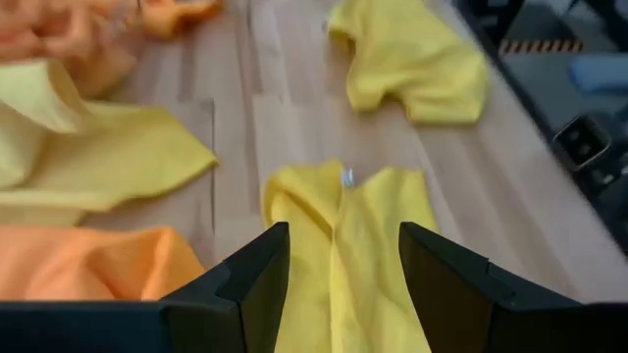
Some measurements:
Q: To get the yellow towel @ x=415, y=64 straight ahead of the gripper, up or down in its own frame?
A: up
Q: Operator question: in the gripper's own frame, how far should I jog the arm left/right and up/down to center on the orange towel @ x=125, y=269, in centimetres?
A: left 15.2 centimetres and down 8.6 centimetres
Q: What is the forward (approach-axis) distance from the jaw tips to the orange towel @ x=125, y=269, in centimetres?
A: 9.9 centimetres
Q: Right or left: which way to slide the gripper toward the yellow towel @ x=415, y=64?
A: right
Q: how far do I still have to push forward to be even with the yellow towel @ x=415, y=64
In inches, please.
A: 11.5 inches
